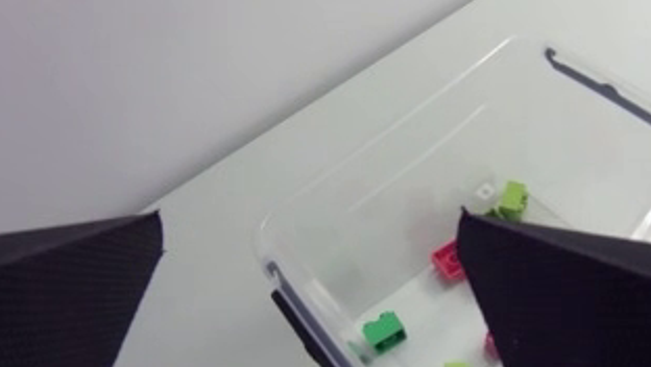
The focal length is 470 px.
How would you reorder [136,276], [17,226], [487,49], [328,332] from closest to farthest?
[136,276]
[328,332]
[17,226]
[487,49]

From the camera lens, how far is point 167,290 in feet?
1.68

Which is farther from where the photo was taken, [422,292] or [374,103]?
[374,103]

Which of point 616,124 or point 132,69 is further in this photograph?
point 132,69

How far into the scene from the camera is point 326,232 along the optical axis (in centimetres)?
34.7

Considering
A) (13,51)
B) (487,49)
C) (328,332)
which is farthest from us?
(487,49)

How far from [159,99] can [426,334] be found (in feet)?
1.28

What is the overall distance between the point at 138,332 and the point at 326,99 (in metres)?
0.39

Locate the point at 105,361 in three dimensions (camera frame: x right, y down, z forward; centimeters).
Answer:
(-4.1, 3.6, 7.9)

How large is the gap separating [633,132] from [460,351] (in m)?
0.23

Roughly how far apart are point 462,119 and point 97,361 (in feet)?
1.11

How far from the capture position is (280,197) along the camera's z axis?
0.56 meters

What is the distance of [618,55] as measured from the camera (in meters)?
0.54

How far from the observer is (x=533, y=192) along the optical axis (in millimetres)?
467

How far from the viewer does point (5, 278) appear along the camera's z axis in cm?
5.1

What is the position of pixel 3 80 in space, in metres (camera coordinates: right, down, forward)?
(-0.339, -0.095, 0.406)

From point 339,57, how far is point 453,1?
223mm

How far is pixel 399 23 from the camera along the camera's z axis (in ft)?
2.17

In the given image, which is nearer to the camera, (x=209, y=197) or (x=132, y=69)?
(x=132, y=69)

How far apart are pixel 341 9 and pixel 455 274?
1.206ft

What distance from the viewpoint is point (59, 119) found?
47.1cm

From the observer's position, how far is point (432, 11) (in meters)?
0.68

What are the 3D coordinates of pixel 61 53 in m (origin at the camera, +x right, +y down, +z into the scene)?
(-0.278, -0.128, 0.427)
